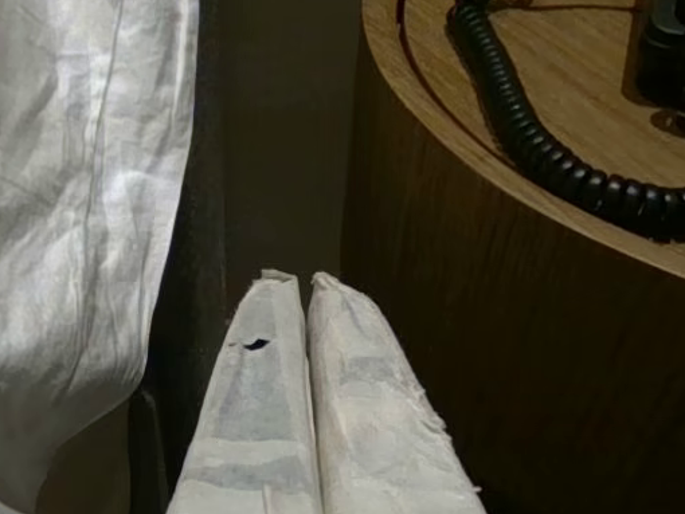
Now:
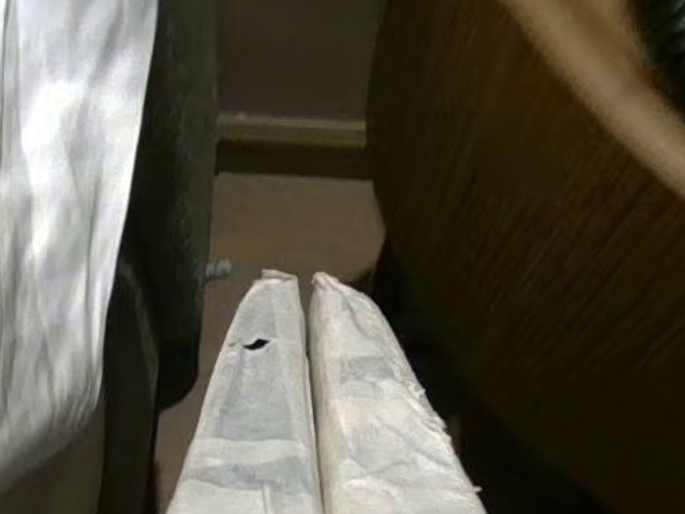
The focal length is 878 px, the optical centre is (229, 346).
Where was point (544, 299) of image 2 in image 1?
[462, 330]
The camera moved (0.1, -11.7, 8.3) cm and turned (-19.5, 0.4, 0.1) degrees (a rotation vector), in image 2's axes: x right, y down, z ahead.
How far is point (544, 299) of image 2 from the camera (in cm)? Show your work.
Same point in image 1: (462, 330)
Lens distortion: small
Without the rotation = (462, 330) rotated by (19.5, -0.4, -0.1) degrees = (471, 17)
Parallax in y = 17 - 299 = -282 px
Pixels from centre = 17 - 346 = -329 px
Depth = (focal length * move down - pixels from centre * move ahead) / parallax = (878 * (-11.7) - (-329) * 8.3) / (-282) = (-10272.6 - (-2730.7)) / (-282) = -7541.9 / (-282) = 26.7 cm
